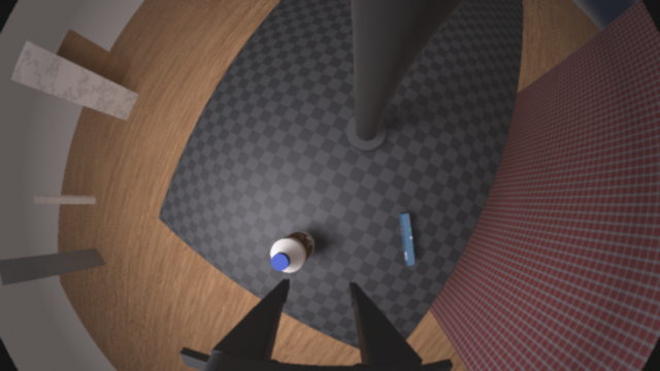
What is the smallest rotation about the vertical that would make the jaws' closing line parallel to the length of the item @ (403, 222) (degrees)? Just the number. 78
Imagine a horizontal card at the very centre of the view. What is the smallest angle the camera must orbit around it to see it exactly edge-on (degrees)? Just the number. 83
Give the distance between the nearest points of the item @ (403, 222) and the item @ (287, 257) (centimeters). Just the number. 19
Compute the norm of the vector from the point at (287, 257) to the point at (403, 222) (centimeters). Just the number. 24
